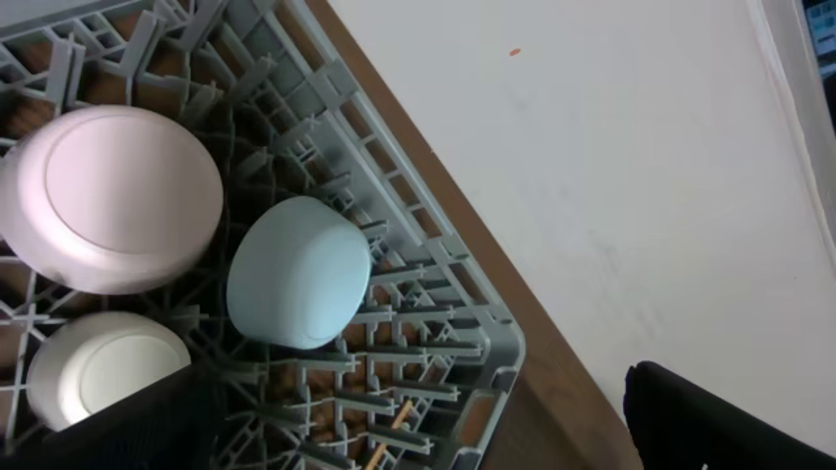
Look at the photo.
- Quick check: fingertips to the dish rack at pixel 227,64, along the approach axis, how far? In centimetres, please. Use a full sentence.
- The approach depth from the fingertips to the dish rack at pixel 227,64 is about 34.0 cm.
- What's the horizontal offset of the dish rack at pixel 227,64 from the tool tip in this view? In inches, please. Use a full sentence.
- Laterally, the dish rack at pixel 227,64 lies away from the gripper tips by 6.9 in to the left.
